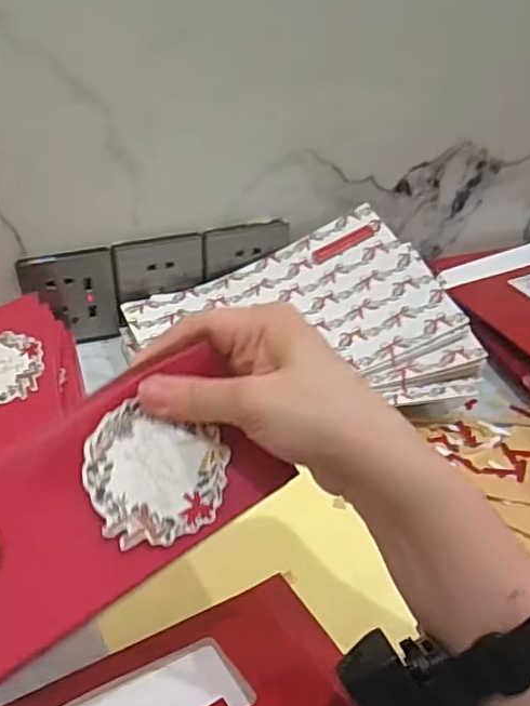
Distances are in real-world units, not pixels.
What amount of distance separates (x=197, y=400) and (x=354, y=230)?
39.2 centimetres

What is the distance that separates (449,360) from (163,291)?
271 millimetres

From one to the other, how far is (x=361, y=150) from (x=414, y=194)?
0.268 feet

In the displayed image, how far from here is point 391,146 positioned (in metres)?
0.664

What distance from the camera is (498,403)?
61.1cm

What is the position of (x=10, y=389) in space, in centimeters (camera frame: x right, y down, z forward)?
(-19.4, 3.1, 48.5)

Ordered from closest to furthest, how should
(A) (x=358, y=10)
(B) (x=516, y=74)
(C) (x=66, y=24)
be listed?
(C) (x=66, y=24) < (A) (x=358, y=10) < (B) (x=516, y=74)

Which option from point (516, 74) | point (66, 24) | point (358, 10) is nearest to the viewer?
point (66, 24)

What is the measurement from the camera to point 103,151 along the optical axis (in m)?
0.572

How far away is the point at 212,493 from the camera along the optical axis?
12.36 inches

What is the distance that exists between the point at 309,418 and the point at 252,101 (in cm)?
39.3

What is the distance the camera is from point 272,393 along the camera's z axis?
289mm

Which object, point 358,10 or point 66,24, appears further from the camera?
point 358,10

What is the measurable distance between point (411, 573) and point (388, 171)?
1.533ft

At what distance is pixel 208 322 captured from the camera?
31.8 cm

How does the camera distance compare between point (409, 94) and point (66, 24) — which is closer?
point (66, 24)

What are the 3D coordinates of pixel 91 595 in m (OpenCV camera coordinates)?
(-0.088, 0.123, 0.307)

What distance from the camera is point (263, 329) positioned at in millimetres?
312

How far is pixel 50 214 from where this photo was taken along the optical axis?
0.581m

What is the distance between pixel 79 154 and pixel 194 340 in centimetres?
31.1

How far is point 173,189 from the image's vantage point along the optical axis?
0.612m

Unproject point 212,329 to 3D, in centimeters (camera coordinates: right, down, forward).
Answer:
(-2.6, -0.8, 31.7)
